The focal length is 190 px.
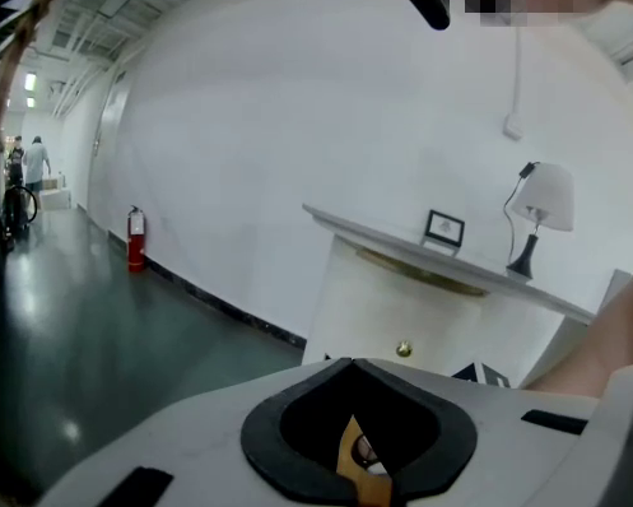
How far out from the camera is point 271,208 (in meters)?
0.871

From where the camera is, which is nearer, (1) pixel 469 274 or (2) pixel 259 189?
(1) pixel 469 274

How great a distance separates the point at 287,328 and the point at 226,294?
399 mm

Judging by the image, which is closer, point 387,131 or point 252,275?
point 387,131

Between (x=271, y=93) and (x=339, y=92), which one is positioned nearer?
(x=339, y=92)

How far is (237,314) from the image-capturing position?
1.022 meters

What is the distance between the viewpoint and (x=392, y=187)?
2.265ft

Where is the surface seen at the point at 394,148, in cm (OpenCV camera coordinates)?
(29.1, -41.8, 66.6)

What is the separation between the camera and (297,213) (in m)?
0.834

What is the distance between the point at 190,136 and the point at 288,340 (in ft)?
4.252

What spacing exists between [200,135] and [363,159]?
37.08 inches

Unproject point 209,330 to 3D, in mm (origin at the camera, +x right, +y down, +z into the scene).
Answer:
(-563, 388, 915)

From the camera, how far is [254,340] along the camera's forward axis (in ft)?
3.014

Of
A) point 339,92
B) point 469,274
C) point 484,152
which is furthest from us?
point 339,92

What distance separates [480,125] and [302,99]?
767mm

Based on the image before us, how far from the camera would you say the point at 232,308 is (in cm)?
102.9

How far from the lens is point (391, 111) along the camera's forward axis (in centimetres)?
64.5

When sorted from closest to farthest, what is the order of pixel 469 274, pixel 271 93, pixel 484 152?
pixel 469 274, pixel 484 152, pixel 271 93

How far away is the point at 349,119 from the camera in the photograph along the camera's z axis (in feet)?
2.311

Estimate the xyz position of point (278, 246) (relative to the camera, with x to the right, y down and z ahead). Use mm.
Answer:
(-175, -33, 886)

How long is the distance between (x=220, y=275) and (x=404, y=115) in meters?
1.167

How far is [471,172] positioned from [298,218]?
0.737 m

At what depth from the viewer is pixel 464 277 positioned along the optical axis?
0.173 m
